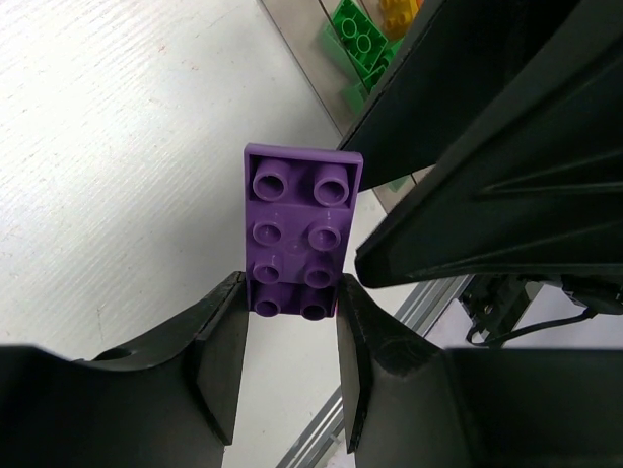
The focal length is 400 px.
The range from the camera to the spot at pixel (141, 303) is 0.268 m.
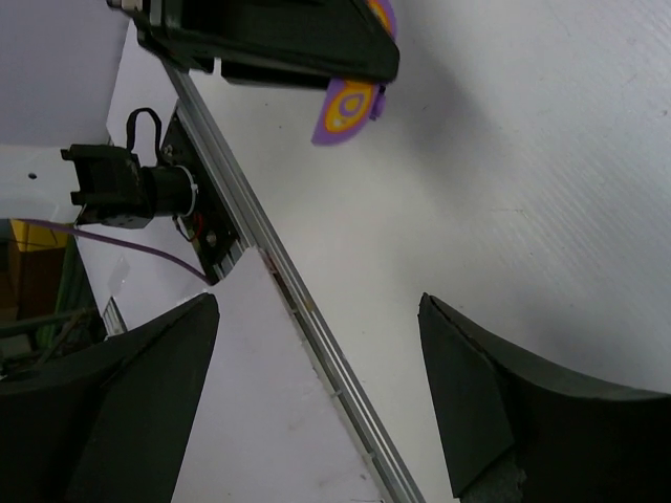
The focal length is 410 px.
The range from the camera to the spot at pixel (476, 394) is 0.091 m.
